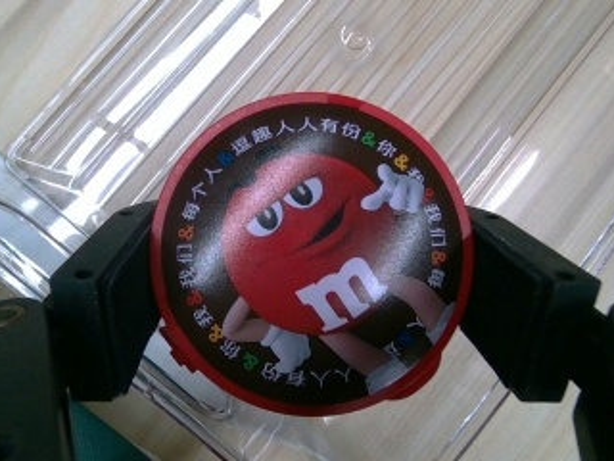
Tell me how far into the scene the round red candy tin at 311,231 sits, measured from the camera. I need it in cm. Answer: 8.2 cm
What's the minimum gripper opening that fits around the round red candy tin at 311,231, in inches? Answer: 2.5 in
